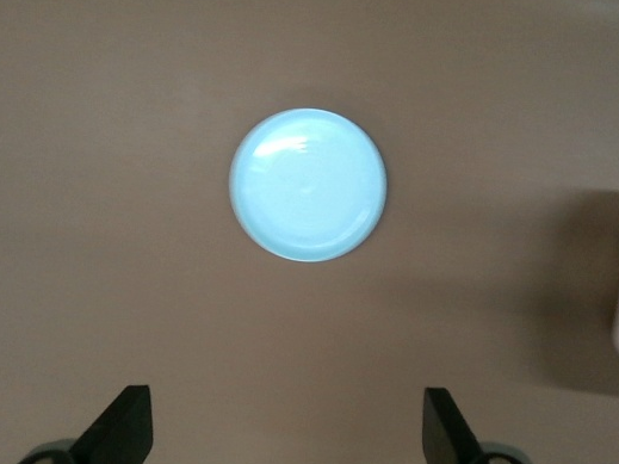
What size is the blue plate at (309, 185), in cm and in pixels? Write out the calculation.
True size ≈ 19.4 cm
Edge pixels: (229, 185), (387, 185)
Apparent size = 387 − 229 = 158 px
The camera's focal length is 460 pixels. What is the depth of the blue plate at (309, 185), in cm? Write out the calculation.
Distance from the camera = focal length × true size / apparent size = 460 × 19.4 / 158 = 56.5 cm
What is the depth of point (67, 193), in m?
0.612
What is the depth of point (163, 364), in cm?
63.6
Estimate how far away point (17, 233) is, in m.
0.626
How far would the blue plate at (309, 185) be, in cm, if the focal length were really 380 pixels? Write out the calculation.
Distance from the camera = focal length × true size / apparent size = 380 × 19.4 / 158 = 46.7 cm
